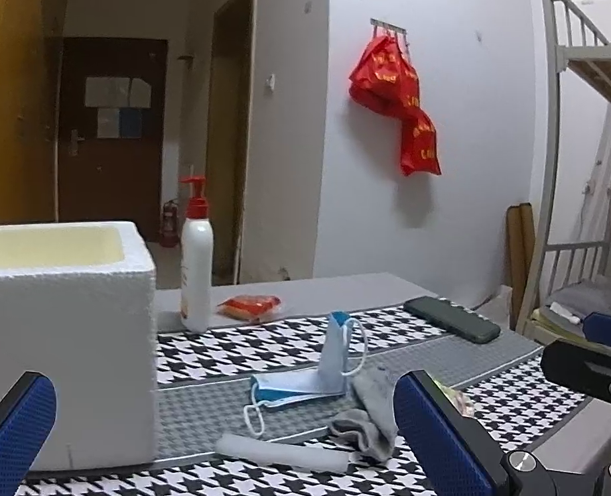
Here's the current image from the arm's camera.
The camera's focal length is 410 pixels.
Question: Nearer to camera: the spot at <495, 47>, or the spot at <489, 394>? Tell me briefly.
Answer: The spot at <489, 394> is closest.

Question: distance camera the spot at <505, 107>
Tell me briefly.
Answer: It's roughly 2.10 metres from the lens.

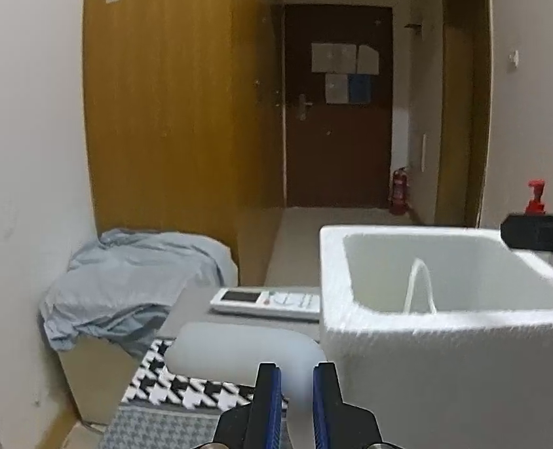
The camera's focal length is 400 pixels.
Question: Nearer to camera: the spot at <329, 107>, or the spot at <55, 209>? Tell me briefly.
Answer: The spot at <55, 209> is closest.

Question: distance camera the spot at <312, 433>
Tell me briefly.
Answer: It's roughly 0.12 metres from the lens.

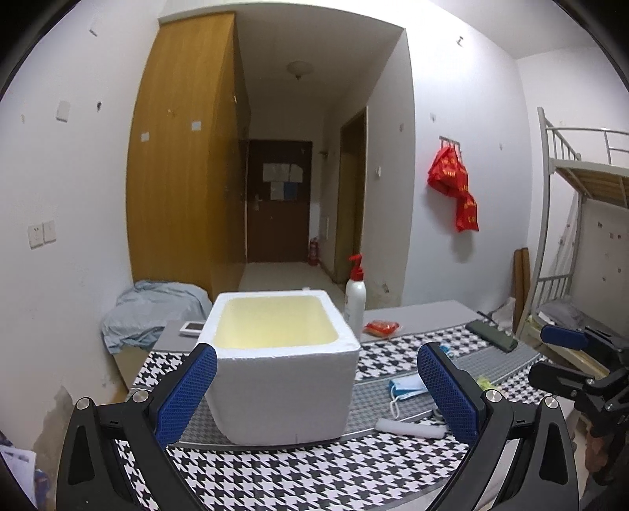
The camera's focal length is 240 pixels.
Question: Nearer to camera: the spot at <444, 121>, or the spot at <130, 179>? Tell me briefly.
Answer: The spot at <130, 179> is closest.

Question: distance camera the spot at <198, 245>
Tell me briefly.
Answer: It's roughly 1.35 metres from the lens.

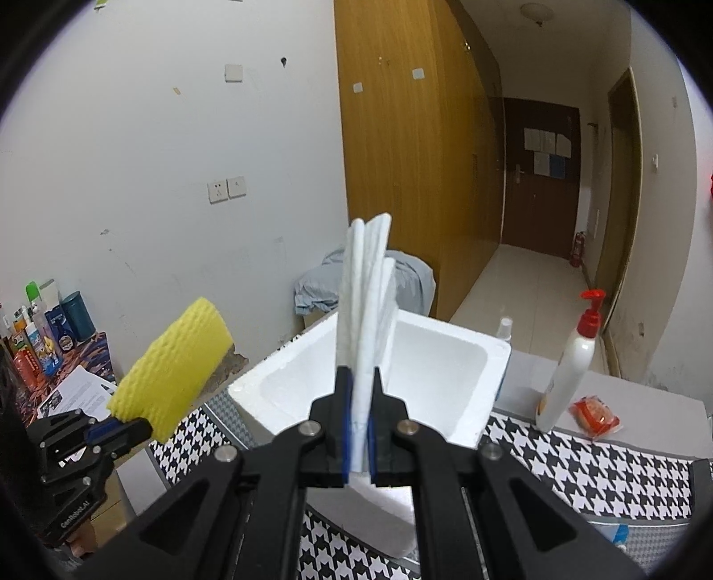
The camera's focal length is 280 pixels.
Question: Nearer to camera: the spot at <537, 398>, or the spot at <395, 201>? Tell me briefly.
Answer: The spot at <537, 398> is closest.

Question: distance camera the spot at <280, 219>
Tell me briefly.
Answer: It's roughly 1.22 metres from the lens.

